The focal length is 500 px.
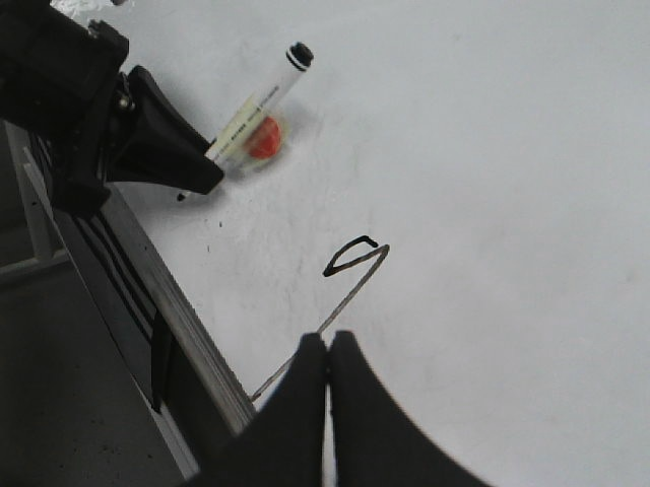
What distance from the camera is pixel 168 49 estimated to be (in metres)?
0.411

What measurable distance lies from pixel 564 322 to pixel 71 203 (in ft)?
0.824

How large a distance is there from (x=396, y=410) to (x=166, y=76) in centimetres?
38.9

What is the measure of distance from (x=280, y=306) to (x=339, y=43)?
18.3cm

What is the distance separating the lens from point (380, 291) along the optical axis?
0.294 metres

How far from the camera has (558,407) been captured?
9.60 inches

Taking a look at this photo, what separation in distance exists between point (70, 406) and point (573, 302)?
1.268m

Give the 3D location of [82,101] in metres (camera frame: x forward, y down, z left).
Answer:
(0.253, -0.066, 0.124)

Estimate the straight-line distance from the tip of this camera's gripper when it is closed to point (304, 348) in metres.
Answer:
0.019

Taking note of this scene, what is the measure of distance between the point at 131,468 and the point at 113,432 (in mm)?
95

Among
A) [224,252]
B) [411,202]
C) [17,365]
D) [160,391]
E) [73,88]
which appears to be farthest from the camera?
[17,365]

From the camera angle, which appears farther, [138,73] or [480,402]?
[138,73]

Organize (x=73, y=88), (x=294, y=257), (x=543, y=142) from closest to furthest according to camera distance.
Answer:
1. (x=73, y=88)
2. (x=543, y=142)
3. (x=294, y=257)

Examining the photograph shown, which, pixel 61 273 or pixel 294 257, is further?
pixel 61 273

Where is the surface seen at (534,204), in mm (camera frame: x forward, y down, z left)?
(268, -15, -110)

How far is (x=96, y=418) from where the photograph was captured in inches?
46.11

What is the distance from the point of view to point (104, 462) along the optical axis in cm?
112.7

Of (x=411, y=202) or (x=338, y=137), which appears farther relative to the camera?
(x=338, y=137)

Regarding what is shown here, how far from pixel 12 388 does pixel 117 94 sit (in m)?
1.301

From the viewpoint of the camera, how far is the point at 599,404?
237 mm

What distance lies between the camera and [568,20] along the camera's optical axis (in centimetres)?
28.0

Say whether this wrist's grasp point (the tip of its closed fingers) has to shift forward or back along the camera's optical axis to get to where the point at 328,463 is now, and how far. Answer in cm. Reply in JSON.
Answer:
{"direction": "back", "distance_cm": 2.9}

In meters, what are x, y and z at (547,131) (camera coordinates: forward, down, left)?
(0.273, -0.055, -0.119)

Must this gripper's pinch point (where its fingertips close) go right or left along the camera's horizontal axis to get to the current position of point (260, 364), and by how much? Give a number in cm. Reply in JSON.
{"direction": "left", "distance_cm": 4.4}

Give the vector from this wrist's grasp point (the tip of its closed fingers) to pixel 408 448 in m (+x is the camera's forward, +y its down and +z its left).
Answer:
(-0.050, -0.003, -0.010)

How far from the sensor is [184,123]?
1.035 feet

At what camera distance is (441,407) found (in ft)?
0.874
